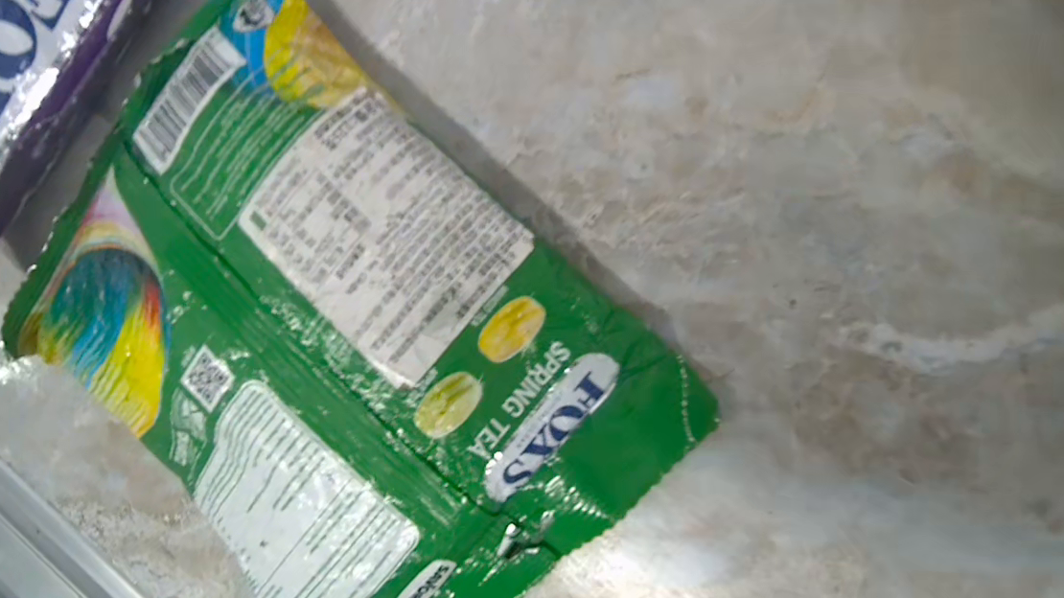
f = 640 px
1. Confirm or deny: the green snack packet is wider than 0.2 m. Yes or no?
No
